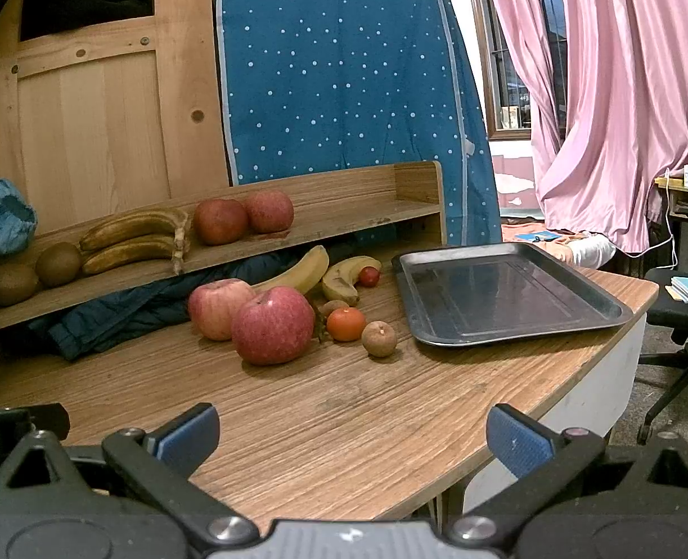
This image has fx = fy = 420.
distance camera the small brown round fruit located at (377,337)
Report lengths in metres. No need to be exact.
around 0.31 metres
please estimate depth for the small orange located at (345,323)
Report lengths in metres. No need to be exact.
around 0.35 metres
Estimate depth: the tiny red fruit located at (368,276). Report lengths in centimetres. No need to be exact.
around 49 centimetres
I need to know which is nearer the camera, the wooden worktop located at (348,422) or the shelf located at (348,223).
the wooden worktop
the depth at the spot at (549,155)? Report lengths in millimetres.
around 2293 millimetres
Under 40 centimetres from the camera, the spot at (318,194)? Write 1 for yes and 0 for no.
0
